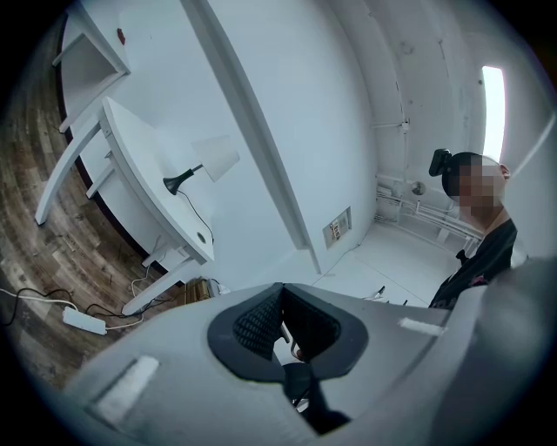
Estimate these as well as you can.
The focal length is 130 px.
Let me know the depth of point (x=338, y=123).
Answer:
Point (x=338, y=123) appears at a camera distance of 1122 mm.
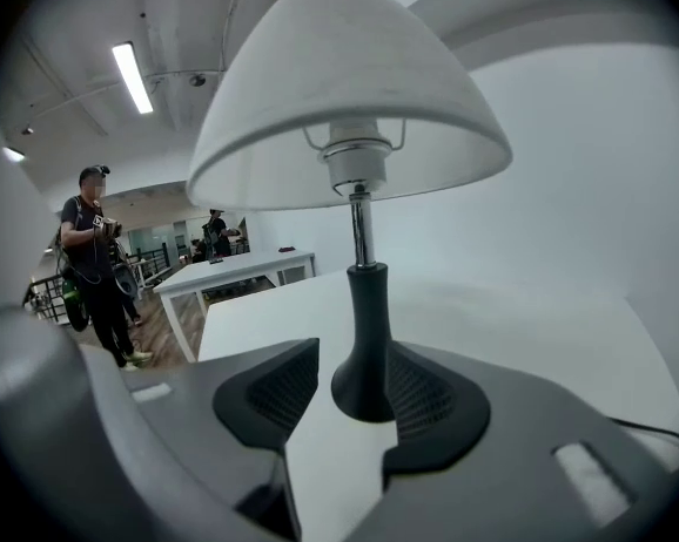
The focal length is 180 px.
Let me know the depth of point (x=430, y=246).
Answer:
Point (x=430, y=246) appears at a camera distance of 473 mm.
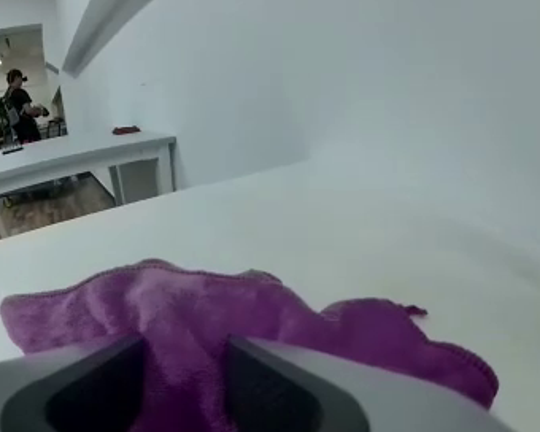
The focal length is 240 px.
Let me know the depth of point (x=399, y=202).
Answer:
Point (x=399, y=202) appears at a camera distance of 351 mm.
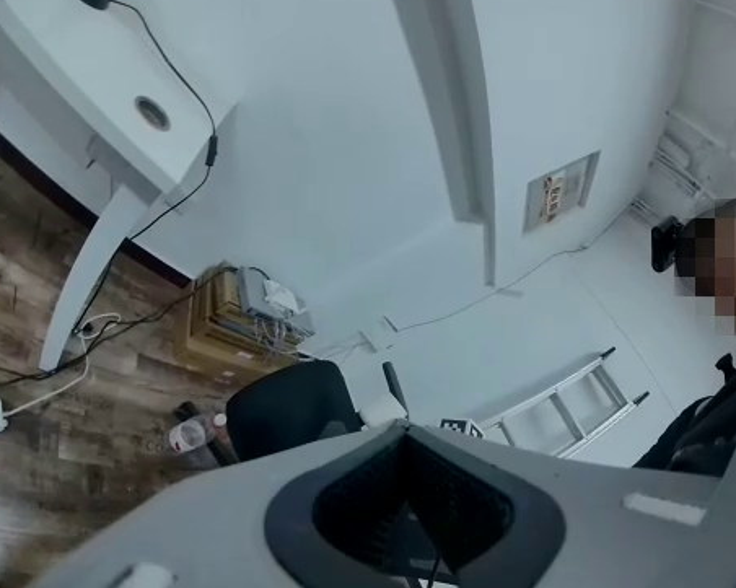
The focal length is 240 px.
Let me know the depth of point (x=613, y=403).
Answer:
Point (x=613, y=403) appears at a camera distance of 1022 mm.
